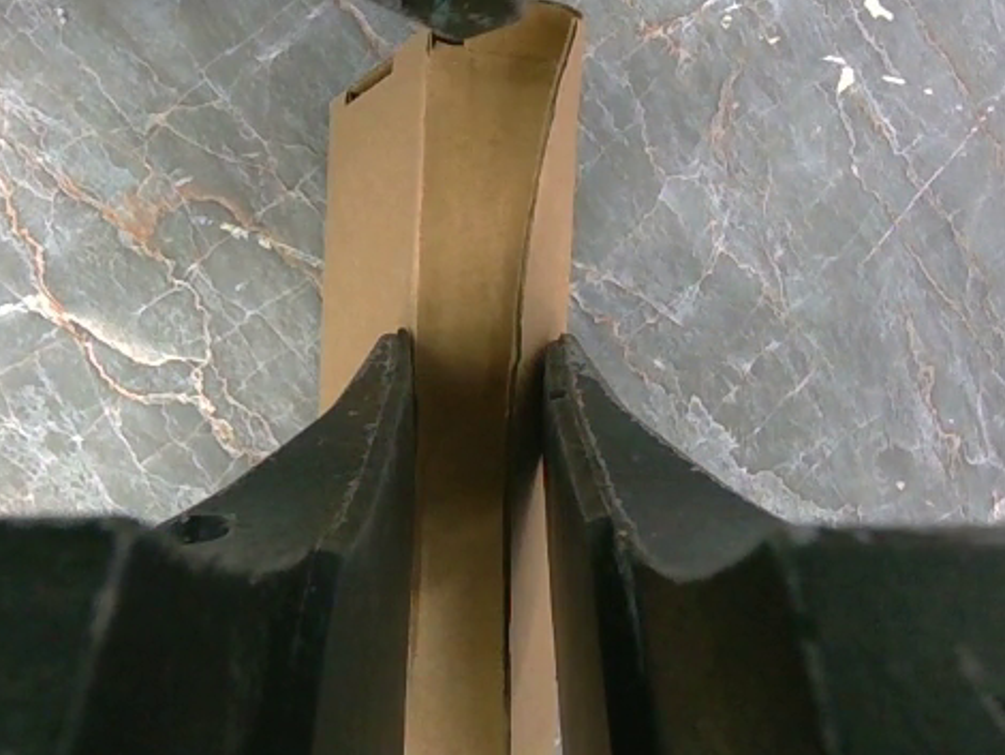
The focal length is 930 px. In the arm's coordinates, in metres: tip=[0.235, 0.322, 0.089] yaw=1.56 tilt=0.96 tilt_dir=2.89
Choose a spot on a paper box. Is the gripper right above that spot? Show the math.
Paper box: at (458, 206)
Spot straight below the gripper: (481, 354)
Offset right in the picture ≈ -0.006 m
Offset up in the picture ≈ 0.024 m
Picture right, in the arm's axes = (cos(yaw), sin(yaw)) = (cos(1.56), sin(1.56)) = (0.011, 1.000)
Picture up, in the arm's axes = (-sin(yaw), cos(yaw)) = (-1.000, 0.011)
Move = offset right * picture right + offset up * picture up = -0.006 * (0.011, 1.000) + 0.024 * (-1.000, 0.011) = (-0.024, -0.006) m
Goal = tip + move = (0.235, 0.322) + (-0.024, -0.006) = (0.211, 0.316) m
Distance to move = sqrt((-0.024)^2 + (-0.006)^2) = 0.025 m
Lined up (within 0.02 m)? 0.025 >= 0.02, so no
